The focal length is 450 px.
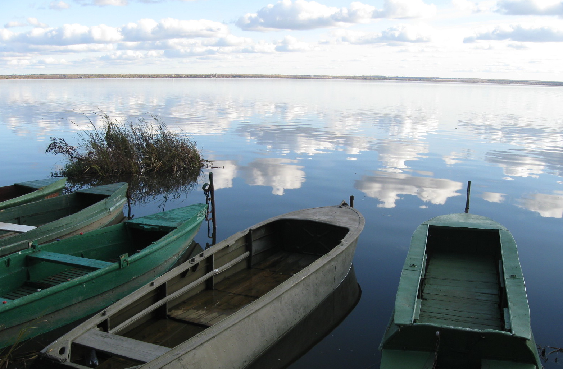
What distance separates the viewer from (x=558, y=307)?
25.0ft

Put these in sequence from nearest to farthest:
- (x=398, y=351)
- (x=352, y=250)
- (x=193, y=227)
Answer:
(x=398, y=351) < (x=352, y=250) < (x=193, y=227)

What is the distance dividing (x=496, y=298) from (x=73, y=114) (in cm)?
3923

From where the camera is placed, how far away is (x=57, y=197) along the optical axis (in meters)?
10.6

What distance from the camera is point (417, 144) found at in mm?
24663

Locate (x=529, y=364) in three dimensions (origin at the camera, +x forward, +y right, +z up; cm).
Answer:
(479, 262, -191)

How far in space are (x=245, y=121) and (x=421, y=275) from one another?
29590 millimetres

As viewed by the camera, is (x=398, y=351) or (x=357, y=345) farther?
(x=357, y=345)

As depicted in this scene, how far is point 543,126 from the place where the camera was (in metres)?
34.3

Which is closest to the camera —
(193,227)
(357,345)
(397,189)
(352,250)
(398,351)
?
(398,351)

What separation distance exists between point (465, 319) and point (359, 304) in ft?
7.01

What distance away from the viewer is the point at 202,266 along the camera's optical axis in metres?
7.07

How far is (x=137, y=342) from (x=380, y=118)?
35.6m

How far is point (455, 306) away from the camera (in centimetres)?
644

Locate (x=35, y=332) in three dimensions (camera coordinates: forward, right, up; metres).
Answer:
(6.19, -3.37, -2.03)

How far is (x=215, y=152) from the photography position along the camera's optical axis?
2204 centimetres

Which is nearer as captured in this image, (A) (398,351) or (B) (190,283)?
(A) (398,351)

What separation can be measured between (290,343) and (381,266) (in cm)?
337

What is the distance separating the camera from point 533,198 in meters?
14.5

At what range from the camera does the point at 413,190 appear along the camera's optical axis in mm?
14906

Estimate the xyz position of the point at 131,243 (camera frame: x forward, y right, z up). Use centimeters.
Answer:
(905, -301, -118)

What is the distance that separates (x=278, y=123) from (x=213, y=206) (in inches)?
876

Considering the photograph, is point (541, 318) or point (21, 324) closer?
point (21, 324)
